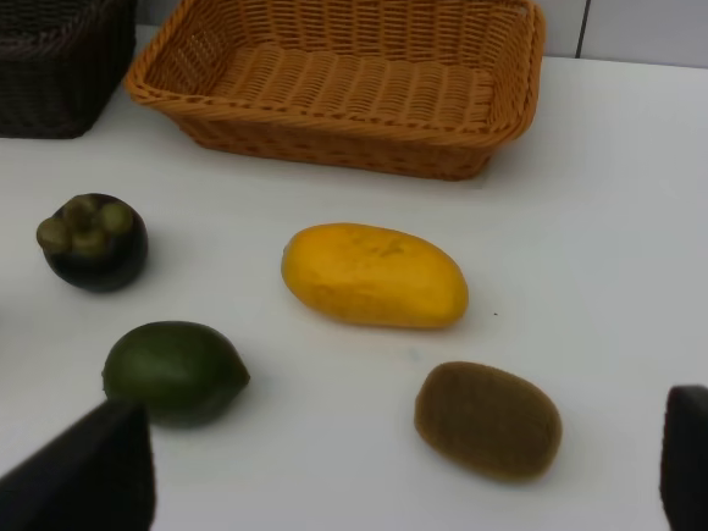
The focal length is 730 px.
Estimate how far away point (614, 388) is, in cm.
42.6
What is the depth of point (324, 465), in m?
0.400
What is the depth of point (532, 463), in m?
0.370
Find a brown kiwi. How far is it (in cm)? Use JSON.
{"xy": [480, 415], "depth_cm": 38.0}
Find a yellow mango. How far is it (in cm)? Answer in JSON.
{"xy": [358, 274], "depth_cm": 43.5}
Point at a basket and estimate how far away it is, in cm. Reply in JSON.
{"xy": [404, 79], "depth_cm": 63.0}
